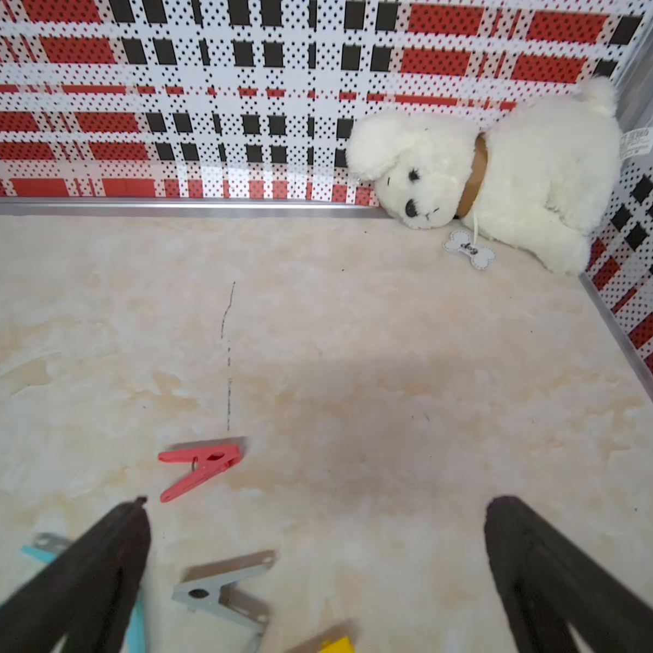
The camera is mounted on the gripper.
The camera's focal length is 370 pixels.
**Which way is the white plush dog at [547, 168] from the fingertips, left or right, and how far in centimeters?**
That's 22.4 cm to the right.

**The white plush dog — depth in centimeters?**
Its depth is about 35.7 cm.

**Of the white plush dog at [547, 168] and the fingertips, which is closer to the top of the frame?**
The white plush dog at [547, 168] is closer to the top edge than the fingertips.

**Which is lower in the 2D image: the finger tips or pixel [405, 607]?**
In the 2D image, pixel [405, 607] appears lower than the finger tips.

